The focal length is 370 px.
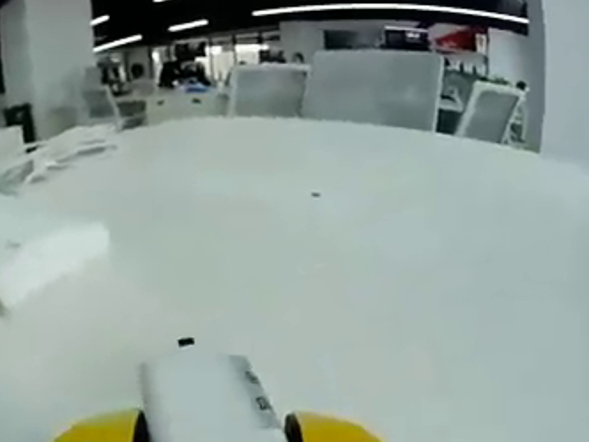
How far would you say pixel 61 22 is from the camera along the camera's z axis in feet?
11.95

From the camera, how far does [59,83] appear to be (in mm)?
3784

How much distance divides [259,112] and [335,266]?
1.63m

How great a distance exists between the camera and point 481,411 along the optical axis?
5.11 inches

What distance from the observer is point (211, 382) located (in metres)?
0.11

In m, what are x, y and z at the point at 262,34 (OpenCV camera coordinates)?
(-0.326, -2.522, 4.620)

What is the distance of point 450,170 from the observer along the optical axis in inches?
20.08

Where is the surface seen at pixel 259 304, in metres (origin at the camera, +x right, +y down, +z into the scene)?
(-0.019, 0.045, 0.199)

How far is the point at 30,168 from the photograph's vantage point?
0.47 m

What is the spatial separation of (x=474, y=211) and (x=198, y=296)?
0.30 metres

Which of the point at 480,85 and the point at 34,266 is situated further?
the point at 480,85

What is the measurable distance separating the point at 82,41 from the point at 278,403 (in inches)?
207.20

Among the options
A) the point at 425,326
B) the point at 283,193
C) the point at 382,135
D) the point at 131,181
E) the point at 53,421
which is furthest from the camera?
the point at 382,135

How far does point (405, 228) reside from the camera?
30.8 cm

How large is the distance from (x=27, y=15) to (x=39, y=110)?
131.7 centimetres

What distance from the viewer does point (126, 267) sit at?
0.23m

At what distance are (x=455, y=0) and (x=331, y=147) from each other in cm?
450.2

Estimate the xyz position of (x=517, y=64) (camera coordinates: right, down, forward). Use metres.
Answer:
(2.717, -1.863, 3.602)

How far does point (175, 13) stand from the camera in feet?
14.55

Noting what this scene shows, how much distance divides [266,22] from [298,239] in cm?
508.8

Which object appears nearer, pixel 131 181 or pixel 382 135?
pixel 131 181

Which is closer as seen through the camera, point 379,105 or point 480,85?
point 379,105

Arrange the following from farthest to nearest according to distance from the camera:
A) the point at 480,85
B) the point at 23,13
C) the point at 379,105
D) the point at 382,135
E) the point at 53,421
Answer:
the point at 23,13
the point at 480,85
the point at 379,105
the point at 382,135
the point at 53,421
